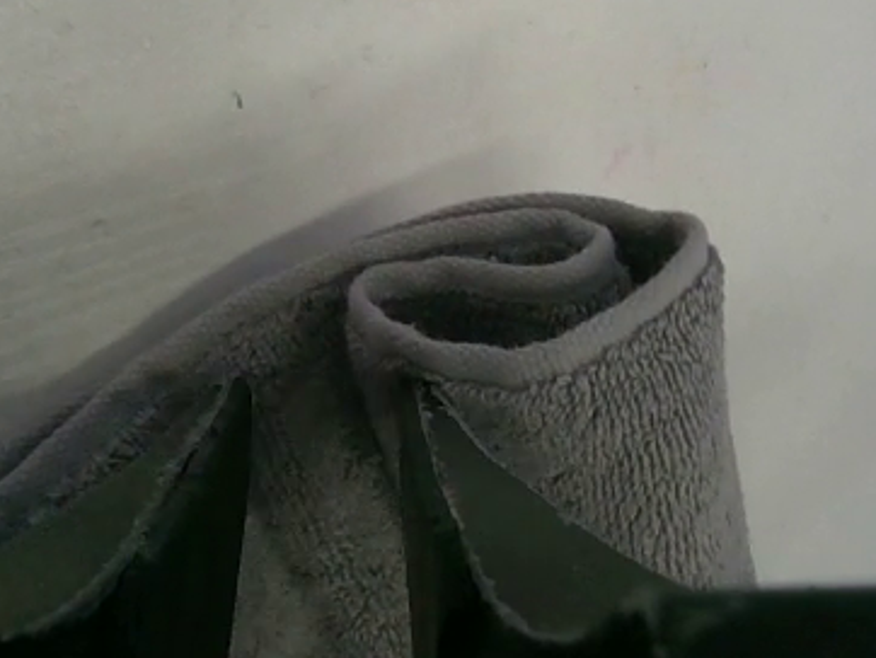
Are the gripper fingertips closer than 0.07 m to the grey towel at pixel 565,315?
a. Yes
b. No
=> a
